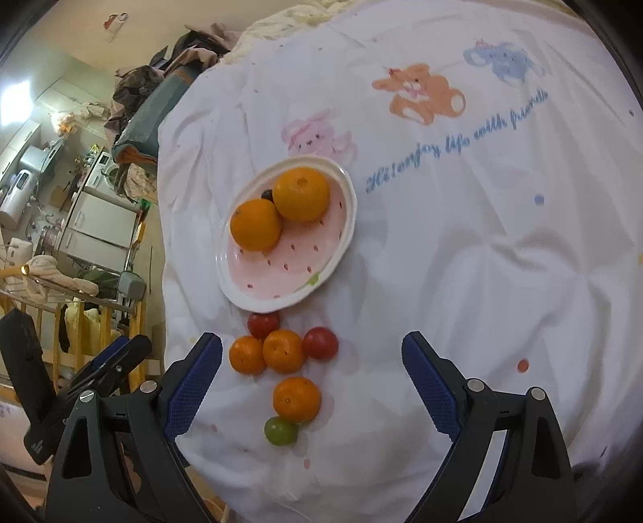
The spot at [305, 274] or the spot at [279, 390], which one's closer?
The spot at [279, 390].

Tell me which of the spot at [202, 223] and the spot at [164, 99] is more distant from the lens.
The spot at [164, 99].

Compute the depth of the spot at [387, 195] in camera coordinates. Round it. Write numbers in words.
Twenty-three centimetres.

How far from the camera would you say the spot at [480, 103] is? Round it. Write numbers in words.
Nineteen centimetres.

